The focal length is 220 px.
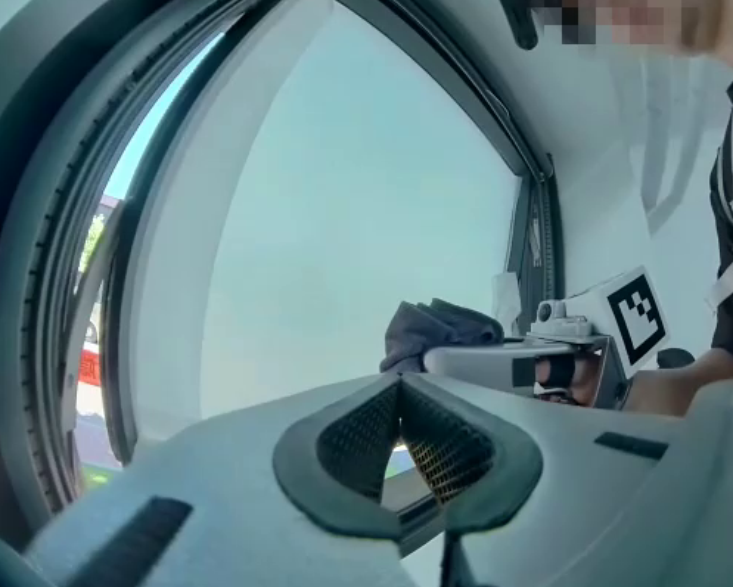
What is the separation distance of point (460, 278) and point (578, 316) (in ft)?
1.20

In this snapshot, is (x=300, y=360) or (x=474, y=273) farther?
(x=474, y=273)

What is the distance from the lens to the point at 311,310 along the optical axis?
315 mm

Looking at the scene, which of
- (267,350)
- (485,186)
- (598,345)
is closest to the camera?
(598,345)

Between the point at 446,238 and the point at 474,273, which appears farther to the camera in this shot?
the point at 474,273

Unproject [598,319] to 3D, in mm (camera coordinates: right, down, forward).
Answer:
(155, 23, 106)

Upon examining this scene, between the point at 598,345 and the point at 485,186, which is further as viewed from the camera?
the point at 485,186

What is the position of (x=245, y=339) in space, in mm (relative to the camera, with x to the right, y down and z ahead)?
(-155, 61, 275)

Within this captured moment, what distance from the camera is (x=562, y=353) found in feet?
0.36

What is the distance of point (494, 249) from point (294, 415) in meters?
0.64

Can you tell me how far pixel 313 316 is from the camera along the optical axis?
318 millimetres

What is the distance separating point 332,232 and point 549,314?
280mm

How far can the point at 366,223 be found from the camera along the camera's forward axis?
1.103ft

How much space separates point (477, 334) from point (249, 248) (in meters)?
0.26

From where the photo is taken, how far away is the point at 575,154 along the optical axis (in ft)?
1.50

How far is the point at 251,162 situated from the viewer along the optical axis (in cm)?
23.8

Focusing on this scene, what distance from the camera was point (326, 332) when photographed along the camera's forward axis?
0.33 meters

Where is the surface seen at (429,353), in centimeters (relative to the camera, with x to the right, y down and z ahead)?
(4.2, 4.1, 14.5)

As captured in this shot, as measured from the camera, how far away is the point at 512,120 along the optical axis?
1.220ft

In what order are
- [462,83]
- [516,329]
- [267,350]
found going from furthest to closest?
[516,329]
[462,83]
[267,350]

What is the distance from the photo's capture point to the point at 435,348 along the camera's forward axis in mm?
145

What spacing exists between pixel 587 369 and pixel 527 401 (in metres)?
0.09

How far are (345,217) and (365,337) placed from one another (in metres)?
0.19
